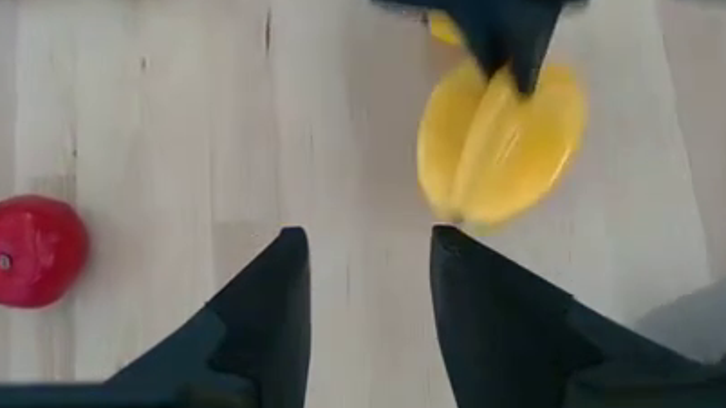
fingertips—the yellow fruit distance? A rough figure will do. Reply in plain English.
The distance separating the yellow fruit from the fingertips is 18 centimetres.
In a straight line, how far is the red apple from the fingertips? A rough figure will do. Reply in plain English.
Distance from the claw tips to the red apple is estimated at 28 centimetres.
